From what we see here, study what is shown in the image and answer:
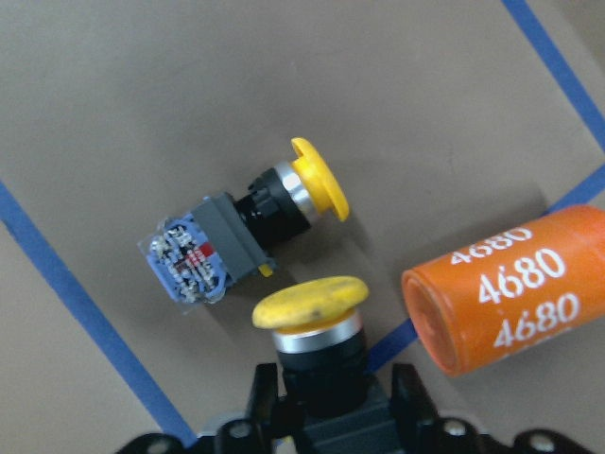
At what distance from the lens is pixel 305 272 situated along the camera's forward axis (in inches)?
7.71

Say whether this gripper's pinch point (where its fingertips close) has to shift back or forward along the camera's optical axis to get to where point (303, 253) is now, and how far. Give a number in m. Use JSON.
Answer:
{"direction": "forward", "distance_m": 0.035}

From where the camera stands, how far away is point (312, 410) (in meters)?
0.140

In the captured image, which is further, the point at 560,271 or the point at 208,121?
the point at 208,121

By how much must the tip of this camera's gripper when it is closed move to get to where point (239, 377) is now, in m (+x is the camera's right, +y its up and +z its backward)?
(-0.041, -0.008, -0.032)

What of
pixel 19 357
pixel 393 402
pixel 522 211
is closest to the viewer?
pixel 393 402

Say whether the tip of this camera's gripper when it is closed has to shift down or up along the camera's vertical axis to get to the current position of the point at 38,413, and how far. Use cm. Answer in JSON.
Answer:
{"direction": "down", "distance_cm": 2.1}

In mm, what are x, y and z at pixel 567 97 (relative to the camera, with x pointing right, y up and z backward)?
(125, 61, -208)

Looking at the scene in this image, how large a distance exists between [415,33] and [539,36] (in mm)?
61

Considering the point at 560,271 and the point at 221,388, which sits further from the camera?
the point at 221,388

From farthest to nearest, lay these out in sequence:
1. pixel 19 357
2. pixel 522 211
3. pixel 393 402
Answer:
1. pixel 522 211
2. pixel 19 357
3. pixel 393 402

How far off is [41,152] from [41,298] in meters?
0.062

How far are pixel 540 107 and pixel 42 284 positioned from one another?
23.8 cm

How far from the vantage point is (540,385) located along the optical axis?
0.679 ft

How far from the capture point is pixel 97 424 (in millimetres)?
187

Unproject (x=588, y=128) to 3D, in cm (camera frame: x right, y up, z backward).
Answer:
(13.5, 4.7, -20.9)

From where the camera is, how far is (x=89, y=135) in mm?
187

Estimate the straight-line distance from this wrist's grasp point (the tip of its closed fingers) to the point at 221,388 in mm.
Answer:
60

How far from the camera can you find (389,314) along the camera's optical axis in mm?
199

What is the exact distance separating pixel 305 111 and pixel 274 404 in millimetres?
123

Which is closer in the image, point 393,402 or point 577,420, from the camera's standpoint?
point 393,402

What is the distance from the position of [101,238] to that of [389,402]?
0.134 m

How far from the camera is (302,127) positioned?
0.196 meters

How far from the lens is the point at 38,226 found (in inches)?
7.30

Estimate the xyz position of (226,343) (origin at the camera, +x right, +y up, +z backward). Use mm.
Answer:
(-35, -52, -192)

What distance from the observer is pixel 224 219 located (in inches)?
6.41

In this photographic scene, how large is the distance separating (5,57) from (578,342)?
0.947ft
